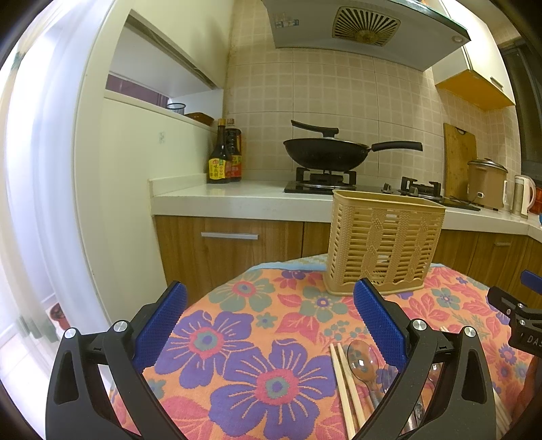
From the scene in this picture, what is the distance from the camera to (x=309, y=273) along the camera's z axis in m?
0.346

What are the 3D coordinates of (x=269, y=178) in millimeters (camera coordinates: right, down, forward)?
(-4, -228, 1026)

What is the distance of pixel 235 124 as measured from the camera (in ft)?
3.190

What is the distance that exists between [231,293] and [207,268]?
0.902 feet

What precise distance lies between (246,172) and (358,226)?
0.858 metres

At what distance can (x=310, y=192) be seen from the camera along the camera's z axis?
0.532m

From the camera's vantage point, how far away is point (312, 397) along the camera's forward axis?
0.435 ft

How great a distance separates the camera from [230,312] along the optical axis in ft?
0.807

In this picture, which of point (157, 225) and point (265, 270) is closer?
point (265, 270)

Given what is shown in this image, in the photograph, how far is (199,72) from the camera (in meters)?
0.685

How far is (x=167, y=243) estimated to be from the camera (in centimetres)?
52.7

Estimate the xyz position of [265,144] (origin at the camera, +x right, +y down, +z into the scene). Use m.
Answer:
(-0.028, -0.401, 0.986)

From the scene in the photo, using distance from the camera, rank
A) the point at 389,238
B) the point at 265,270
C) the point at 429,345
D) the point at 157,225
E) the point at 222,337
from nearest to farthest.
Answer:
1. the point at 429,345
2. the point at 222,337
3. the point at 389,238
4. the point at 265,270
5. the point at 157,225

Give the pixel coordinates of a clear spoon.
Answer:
(362, 357)

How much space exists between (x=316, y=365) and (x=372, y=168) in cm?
100.8

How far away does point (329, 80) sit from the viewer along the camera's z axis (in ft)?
2.803

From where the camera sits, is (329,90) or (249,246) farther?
(329,90)

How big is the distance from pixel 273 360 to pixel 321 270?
0.207 metres
